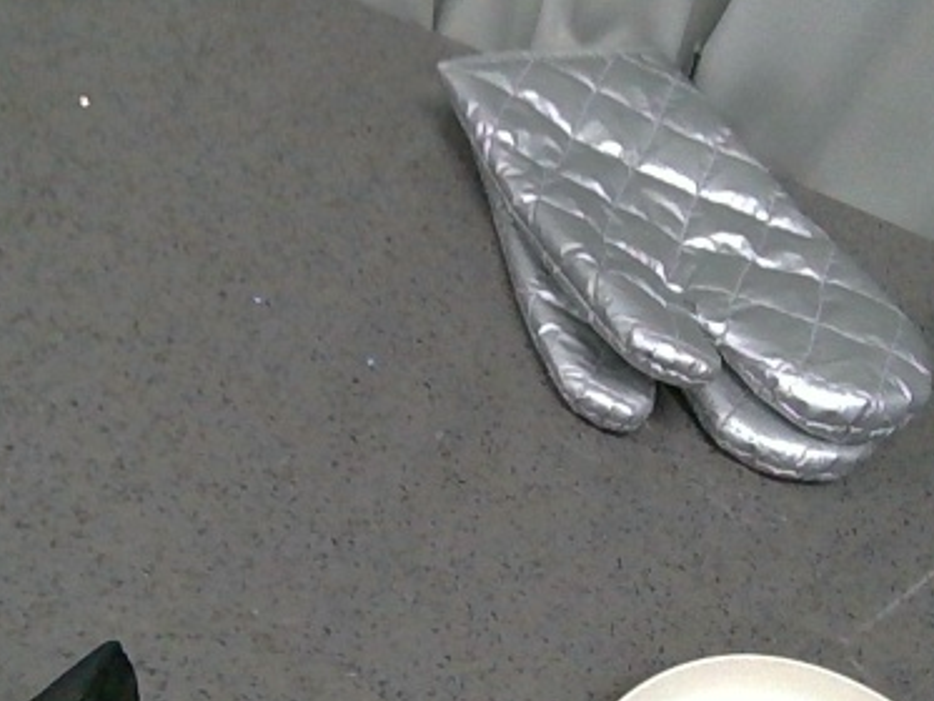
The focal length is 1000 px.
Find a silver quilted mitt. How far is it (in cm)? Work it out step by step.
Pixel: (664, 241)
Edges: (486, 55), (857, 459)
Span in pixels = √((857 − 486)² + (459 − 55)²) = 549 px
Real span ≈ 27.5 cm
Depth = focal length × real span / span in pixels = 1000 × 27.5 / 549 = 50.1 cm
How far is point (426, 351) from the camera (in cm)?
43.4
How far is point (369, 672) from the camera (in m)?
0.338
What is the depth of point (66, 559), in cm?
33.1
